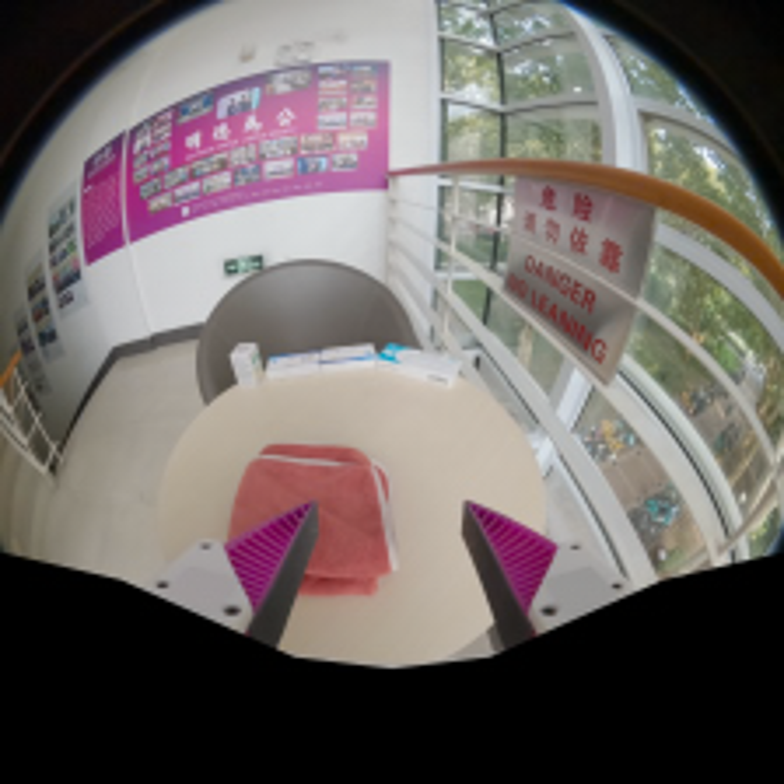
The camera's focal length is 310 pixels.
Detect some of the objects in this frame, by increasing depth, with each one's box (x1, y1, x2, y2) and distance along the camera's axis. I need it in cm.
1. red towel: [228, 444, 392, 595], 33.2 cm
2. white small box: [231, 343, 262, 388], 53.2 cm
3. white flat box: [378, 360, 458, 388], 56.5 cm
4. white small box: [378, 343, 462, 385], 57.4 cm
5. white small box: [266, 350, 322, 378], 59.4 cm
6. white small box: [318, 343, 374, 371], 61.4 cm
7. gray chair: [196, 259, 420, 402], 112.6 cm
8. green exit sign: [224, 256, 262, 276], 201.5 cm

